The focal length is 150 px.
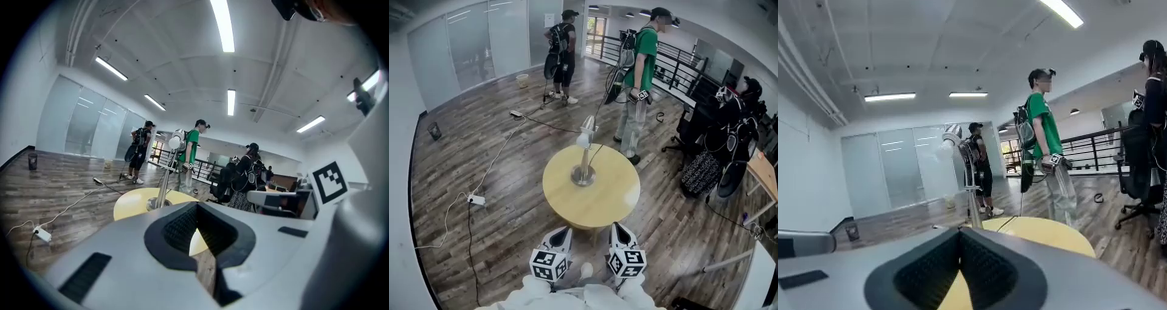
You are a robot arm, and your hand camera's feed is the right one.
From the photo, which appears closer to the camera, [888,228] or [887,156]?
[888,228]

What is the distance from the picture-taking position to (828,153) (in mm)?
2927

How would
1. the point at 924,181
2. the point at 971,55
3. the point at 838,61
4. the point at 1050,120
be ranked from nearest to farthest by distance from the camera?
1. the point at 1050,120
2. the point at 838,61
3. the point at 971,55
4. the point at 924,181

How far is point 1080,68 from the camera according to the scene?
2.82 meters

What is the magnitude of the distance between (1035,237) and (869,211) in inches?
182.68

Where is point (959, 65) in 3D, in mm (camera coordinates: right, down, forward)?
(-336, -2615, 3960)

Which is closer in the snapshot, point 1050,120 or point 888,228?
point 1050,120

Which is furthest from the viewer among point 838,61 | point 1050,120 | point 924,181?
point 924,181

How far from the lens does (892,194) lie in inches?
156.54

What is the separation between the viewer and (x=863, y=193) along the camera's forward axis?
11.806 feet

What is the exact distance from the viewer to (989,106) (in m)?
6.02

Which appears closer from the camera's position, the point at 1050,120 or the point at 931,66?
the point at 1050,120

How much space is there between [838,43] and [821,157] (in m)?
2.67

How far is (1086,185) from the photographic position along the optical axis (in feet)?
8.89

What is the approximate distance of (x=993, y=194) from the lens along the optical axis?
4009 millimetres

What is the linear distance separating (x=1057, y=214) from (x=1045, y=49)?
406.3cm

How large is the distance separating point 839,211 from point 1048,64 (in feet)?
22.13

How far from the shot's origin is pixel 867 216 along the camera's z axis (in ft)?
11.50

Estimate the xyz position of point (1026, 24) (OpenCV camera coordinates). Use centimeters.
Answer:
(126.6, -289.7, 265.7)

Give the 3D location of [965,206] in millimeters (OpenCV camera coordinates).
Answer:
(-150, 1193, 3393)

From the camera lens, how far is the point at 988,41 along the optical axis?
317.5 centimetres

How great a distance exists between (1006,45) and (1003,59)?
0.57 metres

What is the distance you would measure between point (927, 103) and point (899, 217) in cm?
367.6
